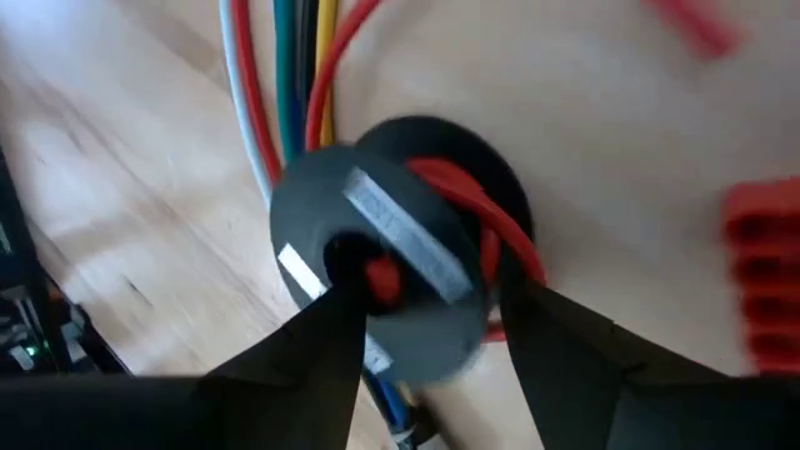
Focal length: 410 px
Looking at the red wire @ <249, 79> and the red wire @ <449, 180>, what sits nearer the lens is the red wire @ <449, 180>.
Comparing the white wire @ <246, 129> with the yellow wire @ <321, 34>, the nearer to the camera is the yellow wire.
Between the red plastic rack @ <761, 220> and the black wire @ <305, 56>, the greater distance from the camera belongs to the black wire.
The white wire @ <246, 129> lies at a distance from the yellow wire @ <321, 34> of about 2.1 inches.
